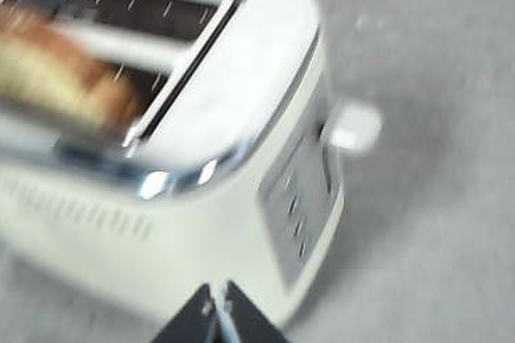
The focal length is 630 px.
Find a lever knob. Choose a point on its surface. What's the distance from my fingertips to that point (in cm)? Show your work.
Where the fingertips would meet: at (223, 328), depth ≈ 12.3 cm
Lever knob: at (354, 124), depth ≈ 31.9 cm
Ahead = object depth - fingertip depth = 31.9 - 12.3 = 19.6 cm
Right of the fingertips ≈ 6.8 cm
Down from the fingertips ≈ -5.7 cm
Total distance = √(ahead² + right² + down²) = √(19.6² + 6.8² + (-5.7)²) = 21.5 cm
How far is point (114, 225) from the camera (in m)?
0.308
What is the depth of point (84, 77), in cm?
28.8
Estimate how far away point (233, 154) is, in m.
0.270
